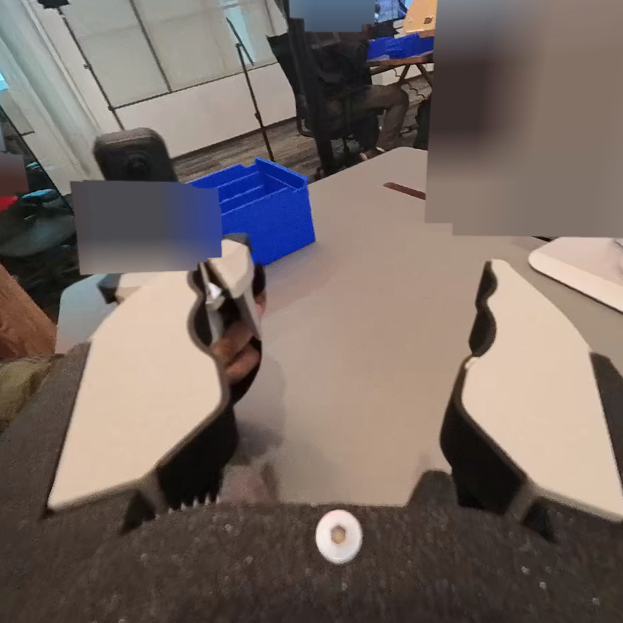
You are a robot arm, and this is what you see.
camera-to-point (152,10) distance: 155.7 inches
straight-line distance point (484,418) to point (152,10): 213.7 inches
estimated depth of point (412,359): 13.8 inches
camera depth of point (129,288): 7.7 inches
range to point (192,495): 3.0 inches
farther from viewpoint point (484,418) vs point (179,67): point (179,67)
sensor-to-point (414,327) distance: 15.1 inches
